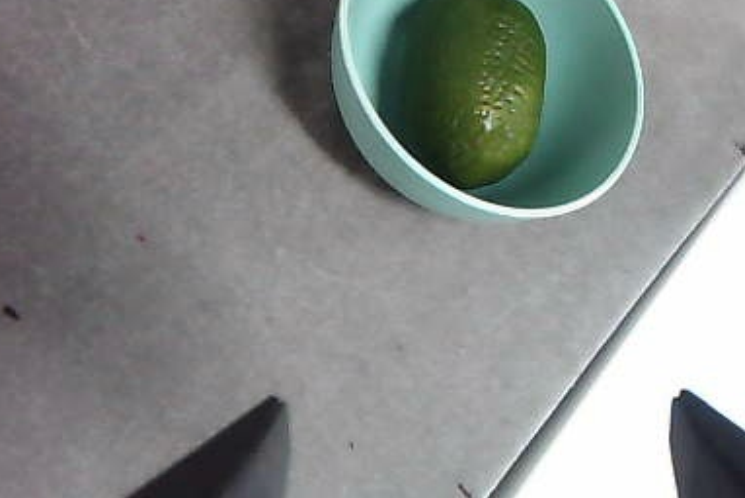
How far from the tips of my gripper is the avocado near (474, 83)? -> That's about 20.5cm.
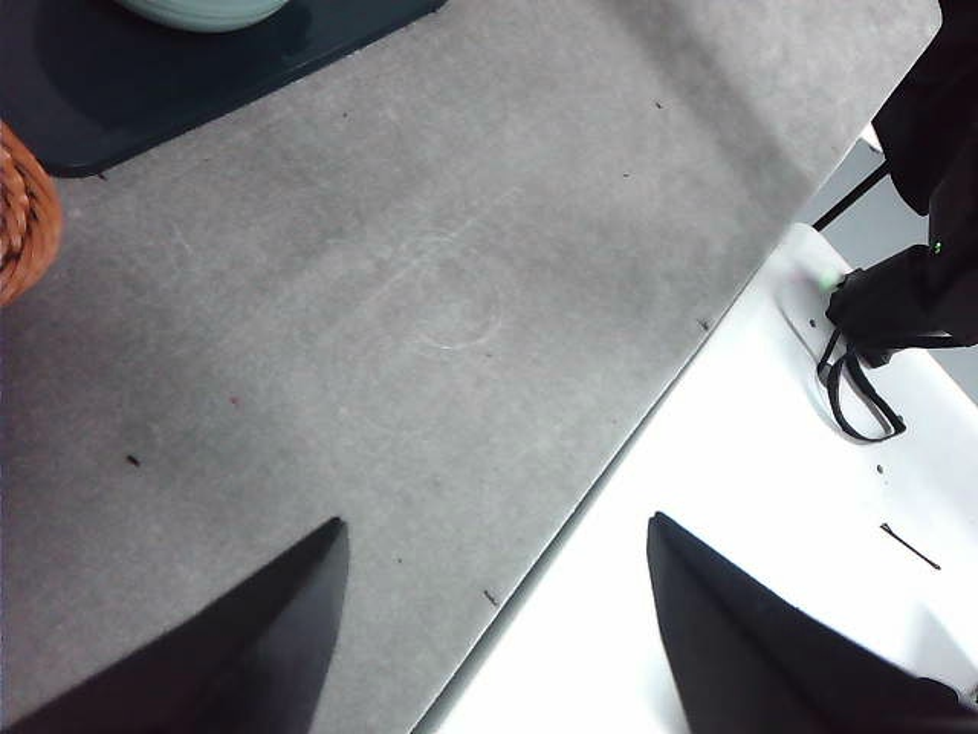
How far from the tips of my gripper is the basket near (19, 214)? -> That's about 19.4cm.
